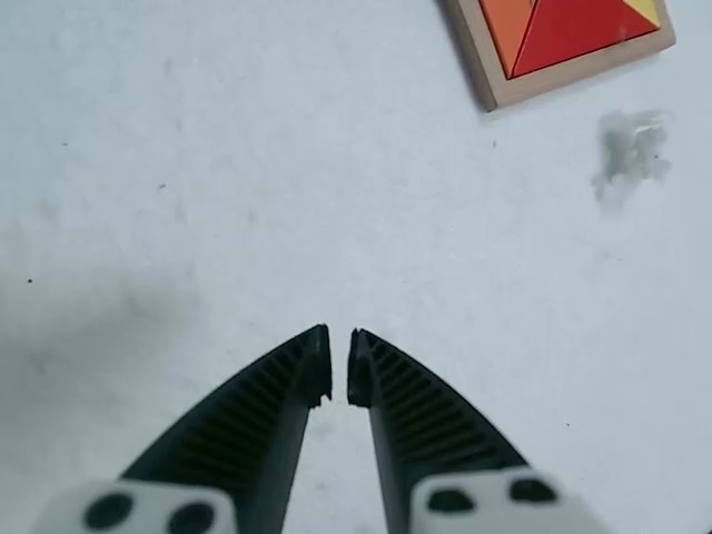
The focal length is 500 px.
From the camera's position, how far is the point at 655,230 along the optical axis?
0.27m

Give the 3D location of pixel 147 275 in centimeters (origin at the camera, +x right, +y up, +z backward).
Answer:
(-7.8, -0.3, -17.8)

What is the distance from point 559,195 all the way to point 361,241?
0.355 feet

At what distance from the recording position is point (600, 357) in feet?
0.82

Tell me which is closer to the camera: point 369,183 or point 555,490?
point 555,490

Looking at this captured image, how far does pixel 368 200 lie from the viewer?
8.30 inches

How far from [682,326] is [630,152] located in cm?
9.9

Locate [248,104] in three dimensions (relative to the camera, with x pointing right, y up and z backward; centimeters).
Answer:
(-4.6, 6.3, -19.5)

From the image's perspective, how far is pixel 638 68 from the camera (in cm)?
27.3

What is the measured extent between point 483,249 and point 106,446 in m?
0.17

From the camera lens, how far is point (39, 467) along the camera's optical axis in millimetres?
162

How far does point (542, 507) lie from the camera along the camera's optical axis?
0.240ft

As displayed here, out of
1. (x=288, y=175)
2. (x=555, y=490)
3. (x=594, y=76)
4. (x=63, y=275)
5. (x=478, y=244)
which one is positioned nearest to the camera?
(x=555, y=490)

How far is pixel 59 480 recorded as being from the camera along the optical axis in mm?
164

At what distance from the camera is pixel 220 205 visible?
18.9cm

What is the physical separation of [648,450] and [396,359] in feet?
0.69

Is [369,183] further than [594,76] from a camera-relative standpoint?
No

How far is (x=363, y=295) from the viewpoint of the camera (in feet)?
0.68

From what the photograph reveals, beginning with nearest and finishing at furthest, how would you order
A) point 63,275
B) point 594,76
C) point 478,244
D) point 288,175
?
point 63,275 < point 288,175 < point 478,244 < point 594,76

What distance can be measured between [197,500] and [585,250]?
227 millimetres

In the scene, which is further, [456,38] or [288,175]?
[456,38]

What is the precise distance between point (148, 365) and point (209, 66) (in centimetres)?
11.3

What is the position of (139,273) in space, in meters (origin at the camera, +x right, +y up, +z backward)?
(-0.080, -0.002, -0.177)
